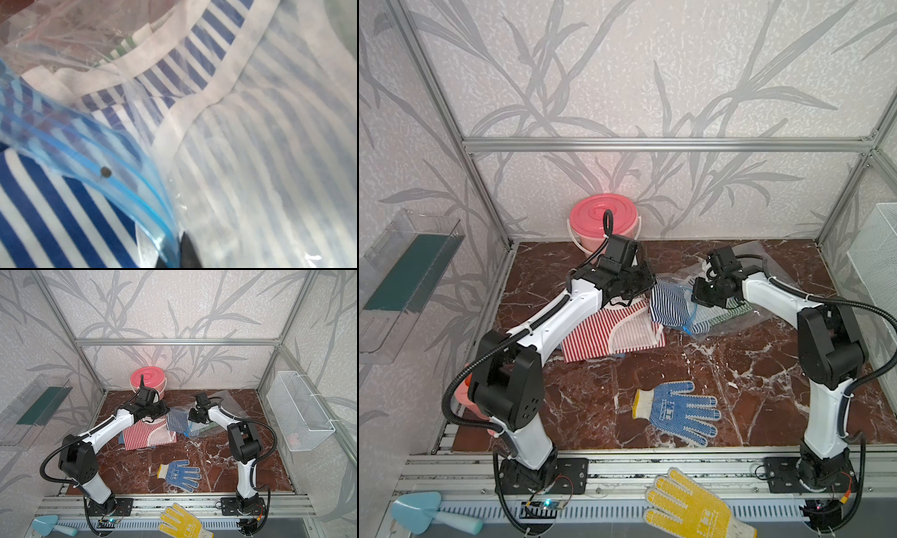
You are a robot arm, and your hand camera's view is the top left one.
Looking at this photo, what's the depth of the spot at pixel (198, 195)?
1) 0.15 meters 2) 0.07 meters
1) 0.15 meters
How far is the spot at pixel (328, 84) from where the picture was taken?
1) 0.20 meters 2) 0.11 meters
2) 0.11 meters
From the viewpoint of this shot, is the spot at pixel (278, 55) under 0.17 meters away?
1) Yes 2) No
1) Yes
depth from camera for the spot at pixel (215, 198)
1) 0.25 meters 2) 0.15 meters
2) 0.15 meters
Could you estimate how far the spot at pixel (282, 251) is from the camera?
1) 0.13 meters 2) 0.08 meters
1) 0.13 meters
